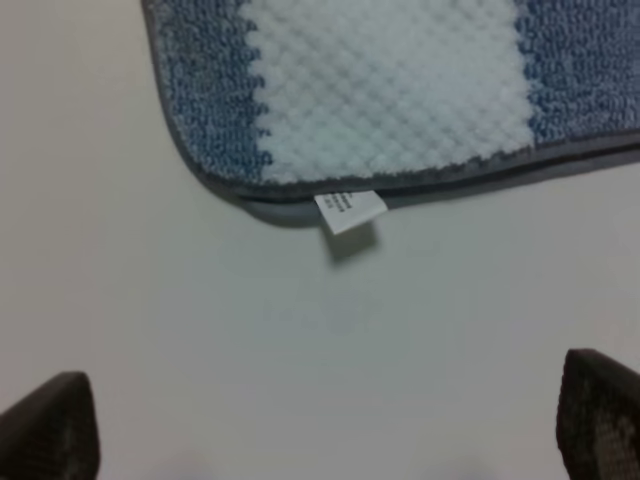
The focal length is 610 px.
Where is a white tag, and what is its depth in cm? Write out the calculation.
Pixel: (350, 210)
Opposite edges: (323, 216), (376, 194)
Span in the image = √((376 − 323)² + (216 − 194)²) = 57 px
Actual span ≈ 2.0 cm
Distance = focal length × actual span ÷ span in the image = 610 × 2.0 ÷ 57 = 21.4 cm
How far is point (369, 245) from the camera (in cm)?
22.1
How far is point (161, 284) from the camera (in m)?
0.21
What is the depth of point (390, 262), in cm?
22.3
